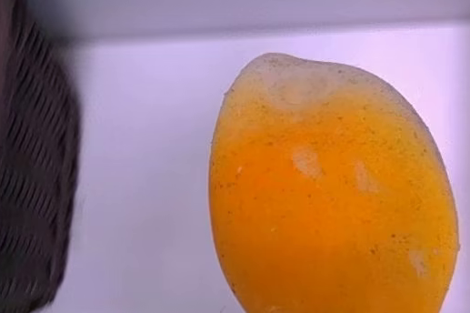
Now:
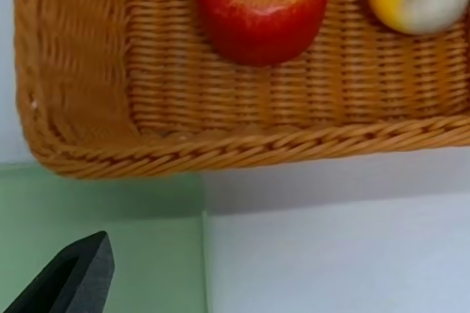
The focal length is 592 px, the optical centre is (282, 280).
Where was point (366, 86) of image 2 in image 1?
out of view
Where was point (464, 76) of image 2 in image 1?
out of view
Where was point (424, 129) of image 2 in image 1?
out of view
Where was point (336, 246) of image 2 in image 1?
out of view
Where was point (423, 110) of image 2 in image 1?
out of view
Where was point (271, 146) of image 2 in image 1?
out of view
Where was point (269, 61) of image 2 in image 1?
out of view
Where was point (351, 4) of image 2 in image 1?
out of view
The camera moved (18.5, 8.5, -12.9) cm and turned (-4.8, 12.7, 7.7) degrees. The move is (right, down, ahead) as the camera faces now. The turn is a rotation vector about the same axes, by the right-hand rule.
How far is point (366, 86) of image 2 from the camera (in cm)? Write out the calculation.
Same point in image 1: out of view, so can't triangulate
Estimated depth ≈ 38.4 cm
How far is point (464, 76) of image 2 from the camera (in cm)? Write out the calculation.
Same point in image 1: out of view, so can't triangulate
Estimated depth ≈ 38.0 cm
